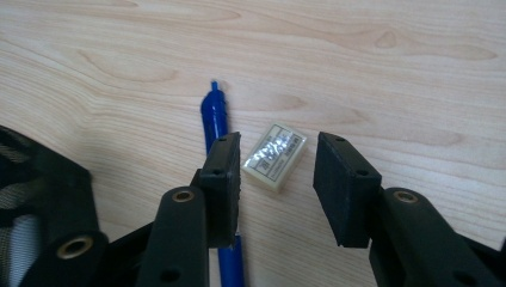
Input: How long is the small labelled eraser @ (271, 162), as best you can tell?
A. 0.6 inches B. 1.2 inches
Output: B
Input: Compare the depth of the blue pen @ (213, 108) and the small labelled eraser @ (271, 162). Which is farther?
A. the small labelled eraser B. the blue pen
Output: B
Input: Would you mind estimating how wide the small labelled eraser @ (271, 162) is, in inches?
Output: 0.9 inches
